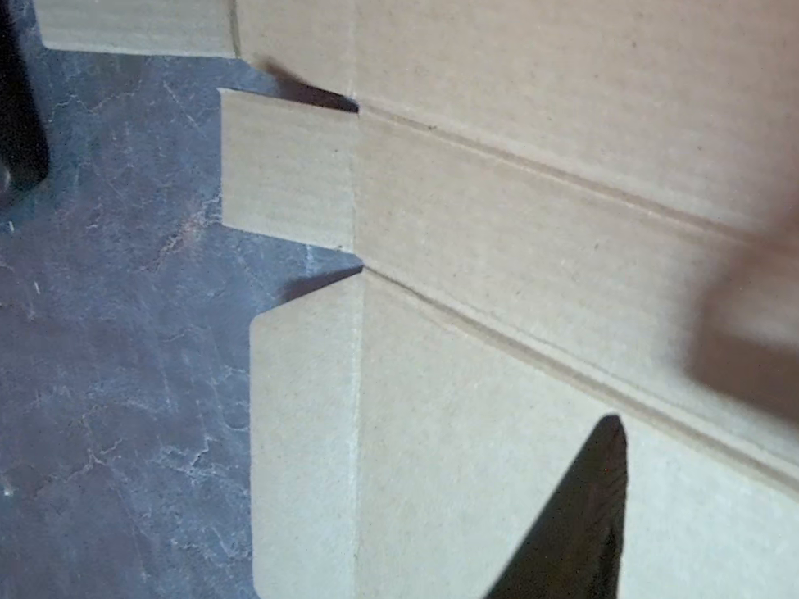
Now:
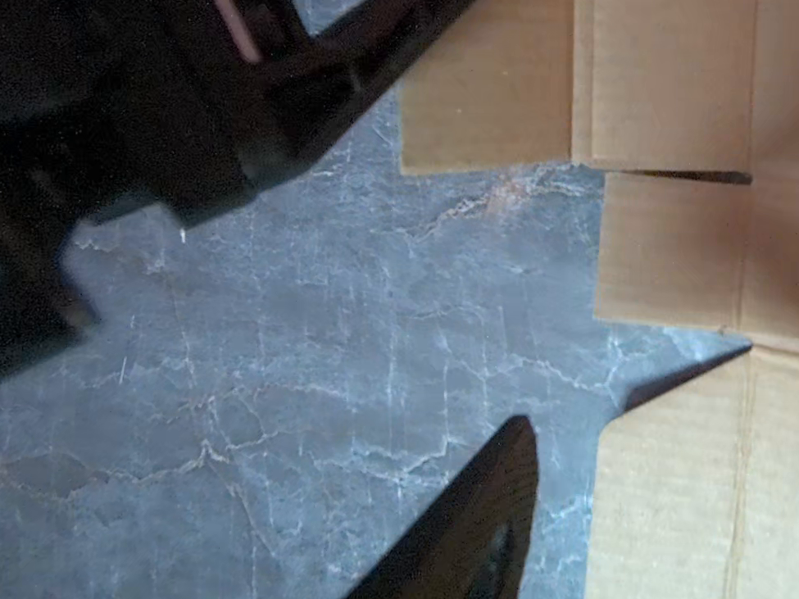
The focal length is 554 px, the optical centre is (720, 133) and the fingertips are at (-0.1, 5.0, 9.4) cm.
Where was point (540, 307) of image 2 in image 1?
[230, 325]
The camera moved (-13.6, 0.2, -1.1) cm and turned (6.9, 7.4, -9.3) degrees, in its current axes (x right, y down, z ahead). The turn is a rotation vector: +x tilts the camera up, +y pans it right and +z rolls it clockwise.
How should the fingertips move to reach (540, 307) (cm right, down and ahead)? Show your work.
In image 1: (230, 325)
Lens distortion: small
Without the rotation = (230, 325) rotated by (-6.9, -7.4, 9.3) degrees = (19, 332)
Disparity in x = 19 - 540 = -521 px
Pixels from centre = 19 - 720 = -701 px
Depth = (focal length * move right - pixels from centre * move ahead) / disparity = (554 * (-13.6) - (-701) * (-1.1)) / (-521) = (-7534.4 - 771.1) / (-521) = -8305.5 / (-521) = 15.9 cm
Right of the camera ≈ -5.2 cm
Down from the camera ≈ 4.7 cm
From the fingertips = (right, down, depth) - fingertips = (-5.2, 4.7, 15.9) - (-0.1, 5.0, 9.4) = (-5.1, -0.3, 6.5) cm
Is that point where the fingertips would close? no
